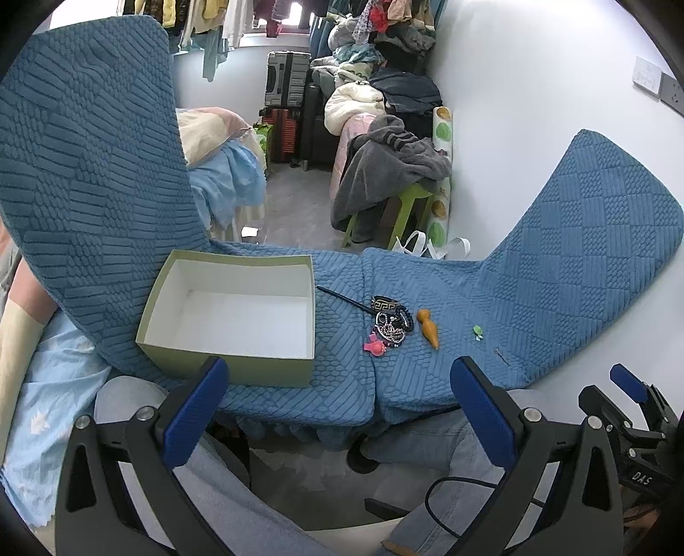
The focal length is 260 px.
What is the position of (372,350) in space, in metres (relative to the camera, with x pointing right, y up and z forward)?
(0.056, -0.113, 0.422)

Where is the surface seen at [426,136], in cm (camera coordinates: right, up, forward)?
(40.9, 68.4, 104.9)

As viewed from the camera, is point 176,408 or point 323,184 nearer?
point 176,408

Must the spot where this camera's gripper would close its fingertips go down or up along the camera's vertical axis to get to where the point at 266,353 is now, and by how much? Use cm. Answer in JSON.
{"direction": "down", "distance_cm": 7.9}

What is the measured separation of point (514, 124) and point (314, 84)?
122.5 cm

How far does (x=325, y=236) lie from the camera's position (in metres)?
1.273

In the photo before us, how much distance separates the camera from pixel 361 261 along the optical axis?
1.898 feet

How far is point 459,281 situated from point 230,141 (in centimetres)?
74.0

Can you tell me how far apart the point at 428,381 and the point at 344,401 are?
15.2 centimetres

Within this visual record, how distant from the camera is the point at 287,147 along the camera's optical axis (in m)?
1.644

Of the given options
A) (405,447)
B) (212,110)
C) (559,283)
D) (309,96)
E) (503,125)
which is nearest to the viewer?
(559,283)

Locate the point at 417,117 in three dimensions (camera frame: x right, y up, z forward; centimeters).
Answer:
(37.7, 78.6, 103.6)

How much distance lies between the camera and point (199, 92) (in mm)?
1636

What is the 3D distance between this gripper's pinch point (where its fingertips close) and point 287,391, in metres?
0.278

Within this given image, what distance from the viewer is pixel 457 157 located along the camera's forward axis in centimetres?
97.9

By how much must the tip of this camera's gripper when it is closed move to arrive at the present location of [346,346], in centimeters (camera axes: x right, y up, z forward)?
(1.4, -7.4, 30.4)

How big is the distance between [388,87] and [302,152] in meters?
0.773

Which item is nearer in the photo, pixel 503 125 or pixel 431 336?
pixel 431 336

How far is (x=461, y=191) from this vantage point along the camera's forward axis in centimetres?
96.7

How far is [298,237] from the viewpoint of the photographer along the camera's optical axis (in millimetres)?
1247

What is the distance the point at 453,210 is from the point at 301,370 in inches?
38.57

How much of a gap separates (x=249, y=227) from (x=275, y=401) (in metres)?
1.058

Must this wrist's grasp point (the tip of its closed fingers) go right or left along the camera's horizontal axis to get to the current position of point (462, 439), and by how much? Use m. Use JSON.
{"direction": "right", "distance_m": 0.215}

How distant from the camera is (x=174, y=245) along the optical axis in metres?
0.393

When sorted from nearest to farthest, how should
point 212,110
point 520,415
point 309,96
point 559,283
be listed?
point 520,415 → point 559,283 → point 212,110 → point 309,96

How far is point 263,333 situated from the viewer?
1.393ft

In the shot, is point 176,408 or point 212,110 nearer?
point 176,408
